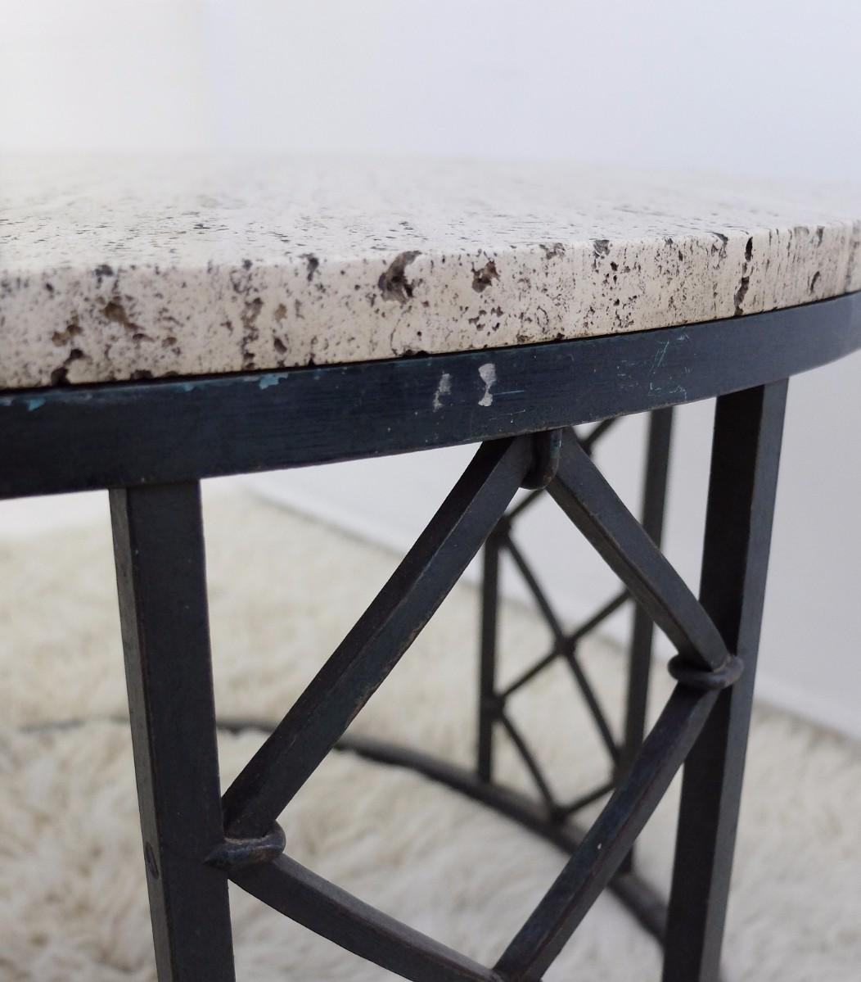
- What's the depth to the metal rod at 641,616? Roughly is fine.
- Maybe 110cm.
